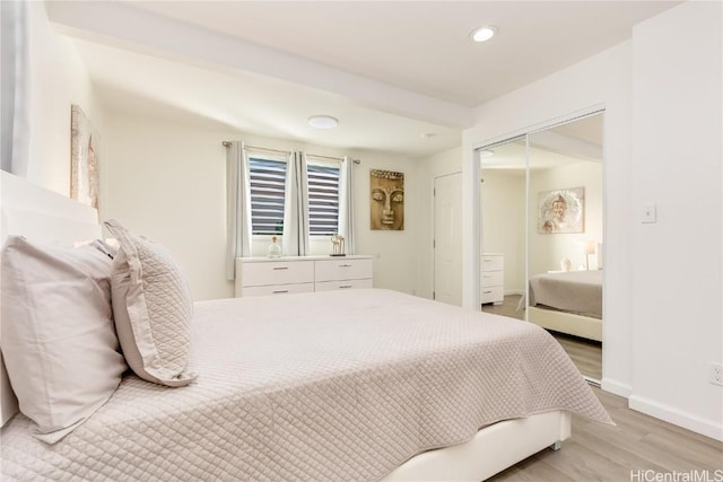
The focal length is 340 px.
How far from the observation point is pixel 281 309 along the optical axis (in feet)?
6.61

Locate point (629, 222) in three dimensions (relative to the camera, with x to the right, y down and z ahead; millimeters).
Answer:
(1847, -124, 2330)

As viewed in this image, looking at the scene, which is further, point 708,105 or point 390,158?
point 390,158

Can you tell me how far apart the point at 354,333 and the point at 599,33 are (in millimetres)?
2591

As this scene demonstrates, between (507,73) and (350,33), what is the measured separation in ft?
4.71

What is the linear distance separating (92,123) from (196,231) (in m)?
1.51

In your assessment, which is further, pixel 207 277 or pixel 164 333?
pixel 207 277

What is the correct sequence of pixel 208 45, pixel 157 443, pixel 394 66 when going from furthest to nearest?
pixel 394 66
pixel 208 45
pixel 157 443

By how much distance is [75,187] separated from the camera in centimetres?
232

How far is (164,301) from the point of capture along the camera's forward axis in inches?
40.3

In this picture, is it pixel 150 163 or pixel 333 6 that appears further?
pixel 150 163

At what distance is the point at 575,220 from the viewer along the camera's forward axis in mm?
2814

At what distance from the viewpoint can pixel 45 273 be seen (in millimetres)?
854

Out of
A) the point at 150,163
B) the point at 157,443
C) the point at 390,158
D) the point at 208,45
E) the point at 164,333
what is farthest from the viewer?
the point at 390,158

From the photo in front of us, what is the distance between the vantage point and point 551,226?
3.04 m

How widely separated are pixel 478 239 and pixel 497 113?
1.29 meters

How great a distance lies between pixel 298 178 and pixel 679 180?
3754 mm

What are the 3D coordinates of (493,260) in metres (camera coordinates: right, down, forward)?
(1.40, 0.20, 3.60)

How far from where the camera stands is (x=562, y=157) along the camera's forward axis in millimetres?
2893

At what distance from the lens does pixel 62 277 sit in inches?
35.3

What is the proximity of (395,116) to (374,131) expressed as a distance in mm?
552

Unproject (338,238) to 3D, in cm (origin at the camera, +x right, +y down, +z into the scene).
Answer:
(-33, -3, 482)

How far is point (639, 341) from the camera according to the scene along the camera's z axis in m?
2.16
